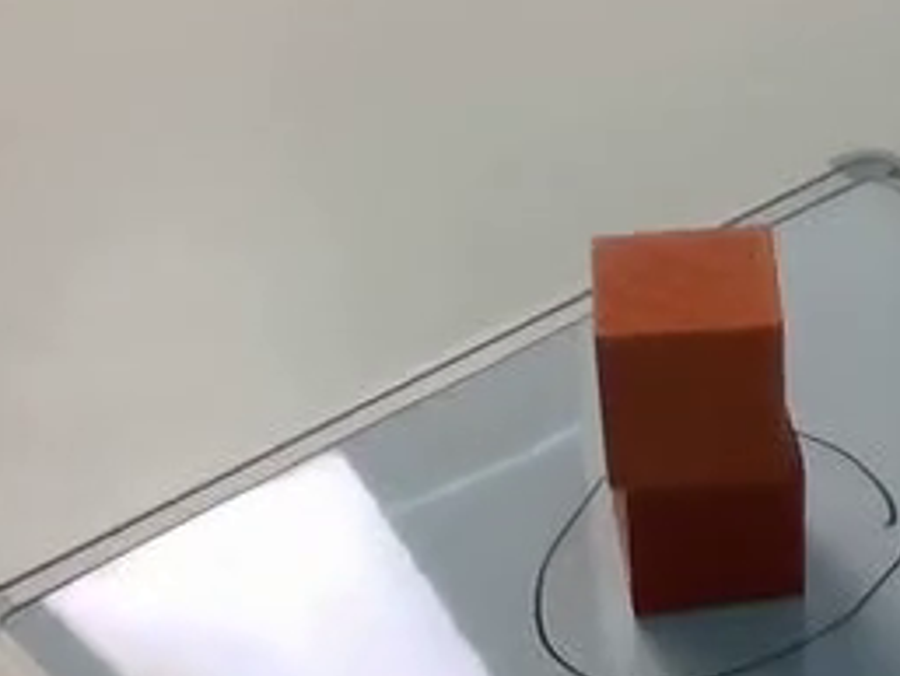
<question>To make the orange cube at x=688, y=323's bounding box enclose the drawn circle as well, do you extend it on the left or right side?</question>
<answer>Right.</answer>
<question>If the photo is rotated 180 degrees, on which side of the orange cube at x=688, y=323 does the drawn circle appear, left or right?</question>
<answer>Left.</answer>
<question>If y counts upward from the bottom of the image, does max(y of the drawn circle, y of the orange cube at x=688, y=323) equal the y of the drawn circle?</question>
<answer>No.</answer>
